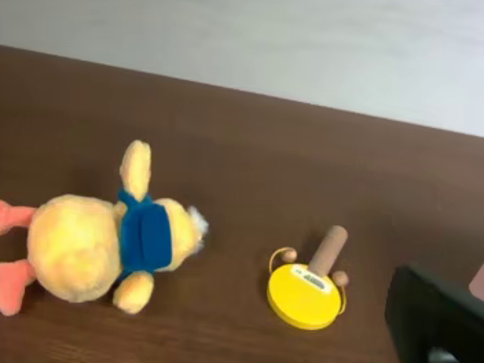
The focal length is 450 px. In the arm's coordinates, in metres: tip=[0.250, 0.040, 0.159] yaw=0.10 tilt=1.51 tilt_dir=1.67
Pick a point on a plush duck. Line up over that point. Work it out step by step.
Plush duck: at (88, 245)
Going straight down, the gripper lands: below the image
Offset right in the image ≈ -0.039 m
Offset up in the image ≈ 0.133 m
Image right, in the arm's axes = (cos(yaw), sin(yaw)) = (cos(0.10), sin(0.10)) = (0.995, 0.100)
Image up, in the arm's axes = (-sin(yaw), cos(yaw)) = (-0.100, 0.995)
Move = offset right · image right + offset up · image up = -0.039 · (0.995, 0.100) + 0.133 · (-0.100, 0.995) = (-0.052, 0.128) m
Target = tip + move = (0.250, 0.040) + (-0.052, 0.128) = (0.198, 0.168) m
Length of the move = √((-0.052)² + 0.128²) = 0.138 m
Lined up before moving (within 0.02 m)? 0.138 ≥ 0.02, so no
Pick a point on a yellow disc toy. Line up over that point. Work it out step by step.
Yellow disc toy: at (305, 292)
Going straight down, the gripper lands: below the image
Offset right in the image ≈ 0.112 m
Offset up in the image ≈ 0.154 m
Image right, in the arm's axes = (cos(yaw), sin(yaw)) = (cos(0.10), sin(0.10)) = (0.995, 0.100)
Image up, in the arm's axes = (-sin(yaw), cos(yaw)) = (-0.100, 0.995)
Move = offset right · image right + offset up · image up = 0.112 · (0.995, 0.100) + 0.154 · (-0.100, 0.995) = (0.096, 0.164) m
Target = tip + move = (0.250, 0.040) + (0.096, 0.164) = (0.346, 0.204) m
Length of the move = √(0.096² + 0.164²) = 0.190 m
Lined up before moving (within 0.02 m)? 0.190 ≥ 0.02, so no
